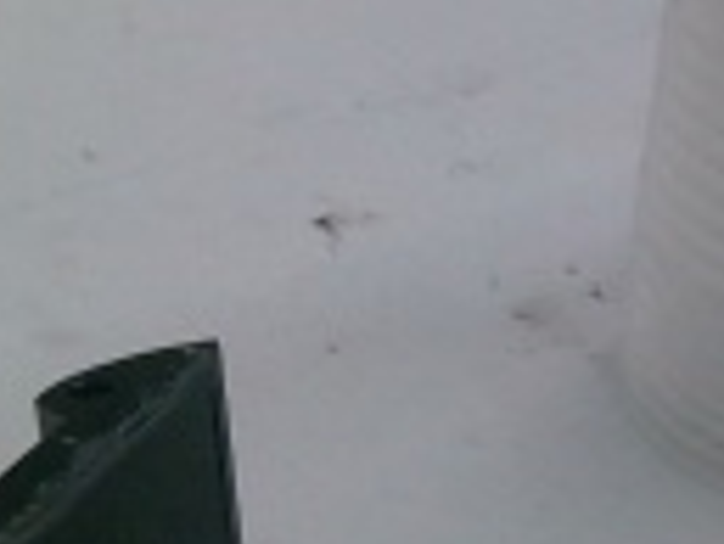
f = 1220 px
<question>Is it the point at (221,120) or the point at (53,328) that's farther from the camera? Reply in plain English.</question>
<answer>Out of the point at (221,120) and the point at (53,328), the one further from the camera is the point at (221,120).</answer>
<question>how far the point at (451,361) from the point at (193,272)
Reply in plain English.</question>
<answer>The straight-line distance between the point at (451,361) and the point at (193,272) is 5.6cm.</answer>
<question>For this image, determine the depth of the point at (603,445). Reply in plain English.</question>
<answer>The estimated depth of the point at (603,445) from the camera is 20.5cm.</answer>
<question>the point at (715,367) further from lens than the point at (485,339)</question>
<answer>no</answer>
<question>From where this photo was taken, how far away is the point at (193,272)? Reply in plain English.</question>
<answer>The distance from the camera to the point at (193,272) is 24.8cm.</answer>
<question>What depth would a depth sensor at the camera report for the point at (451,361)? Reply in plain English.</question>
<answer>The point at (451,361) has a depth from the camera of 22.5cm.</answer>
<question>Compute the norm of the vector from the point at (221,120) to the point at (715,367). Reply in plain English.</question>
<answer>The point at (221,120) and the point at (715,367) are 15.3cm apart.</answer>
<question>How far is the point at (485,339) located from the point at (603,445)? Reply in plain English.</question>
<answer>As the crow flies, the point at (485,339) to the point at (603,445) is 3.6cm.</answer>
